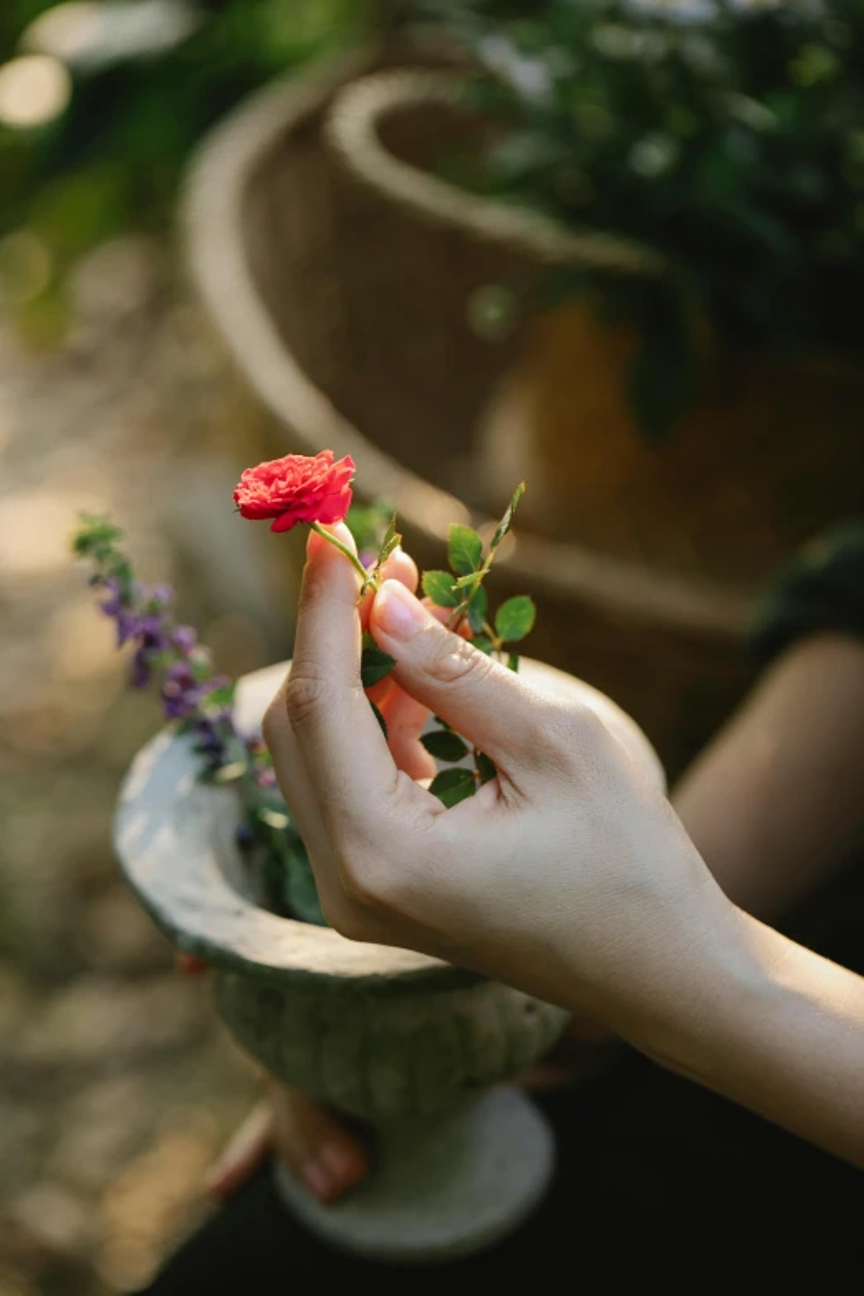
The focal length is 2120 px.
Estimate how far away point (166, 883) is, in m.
0.568
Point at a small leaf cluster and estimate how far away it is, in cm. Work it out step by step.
Location: (485, 639)
Edges: (452, 805), (522, 484)
Apparent size = √((522 − 452)² + (805 − 484)²) = 329 px
True size ≈ 8.3 cm
Distance = focal length × true size ÷ apparent size = 2120 × 8.3 ÷ 329 = 53.5 cm
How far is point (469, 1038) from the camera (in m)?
0.596
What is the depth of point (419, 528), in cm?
81.3
